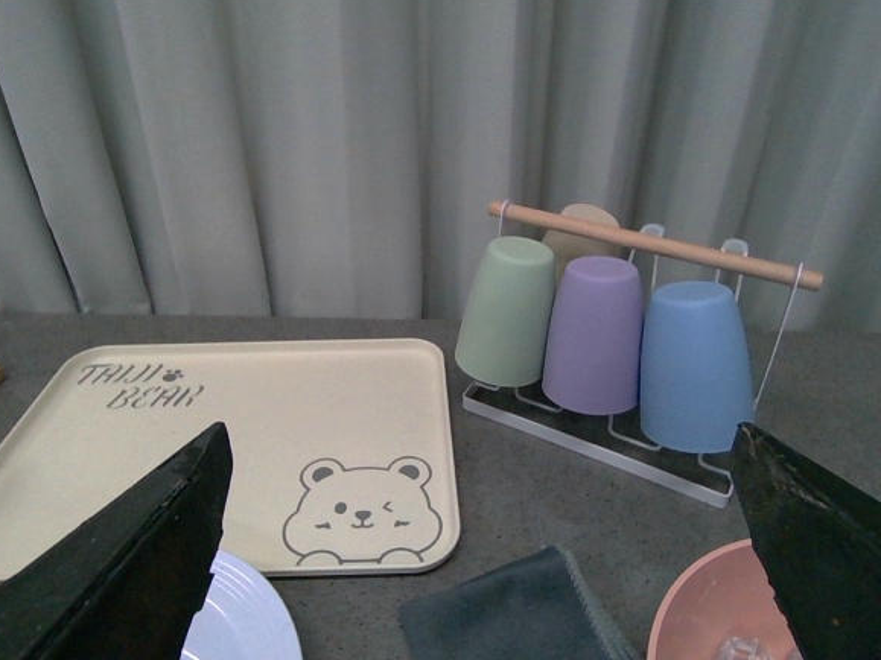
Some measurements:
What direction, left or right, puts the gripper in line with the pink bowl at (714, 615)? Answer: Relative to the gripper, the pink bowl at (714, 615) is on the right.
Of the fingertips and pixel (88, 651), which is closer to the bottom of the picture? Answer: Pixel (88, 651) is nearer the bottom of the picture than the fingertips.
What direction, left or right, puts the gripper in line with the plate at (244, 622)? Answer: Relative to the gripper, the plate at (244, 622) is on the left.
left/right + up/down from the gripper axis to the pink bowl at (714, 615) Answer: The sideways and vertical offset from the gripper's axis to the pink bowl at (714, 615) is 15.2 cm right and 24.1 cm down.
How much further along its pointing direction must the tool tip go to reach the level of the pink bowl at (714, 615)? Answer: Moving straight along its axis, the tool tip reaches the level of the pink bowl at (714, 615) after 12.2 cm.
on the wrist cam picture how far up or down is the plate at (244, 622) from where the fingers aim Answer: In the tool frame, the up-or-down offset from the tool line to the plate at (244, 622) is 27.4 cm down.
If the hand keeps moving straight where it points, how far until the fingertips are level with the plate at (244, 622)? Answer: In the pointing direction, the distance still to close between the jaws and the plate at (244, 622) is 13.8 cm.
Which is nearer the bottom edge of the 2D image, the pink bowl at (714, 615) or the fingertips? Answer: The pink bowl at (714, 615) is closer to the bottom edge than the fingertips.
